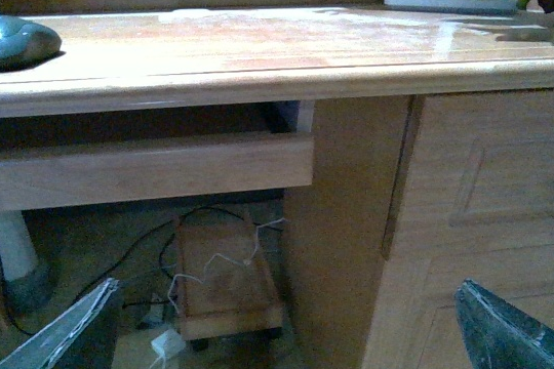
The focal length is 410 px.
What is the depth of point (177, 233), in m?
1.231
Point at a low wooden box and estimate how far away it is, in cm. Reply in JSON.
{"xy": [226, 280], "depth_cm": 105.8}
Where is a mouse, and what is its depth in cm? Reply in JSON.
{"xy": [9, 41], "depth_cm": 32.4}
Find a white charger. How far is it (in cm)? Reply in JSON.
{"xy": [168, 344], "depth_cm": 98.3}
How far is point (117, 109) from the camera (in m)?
0.303
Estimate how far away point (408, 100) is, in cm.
37.6
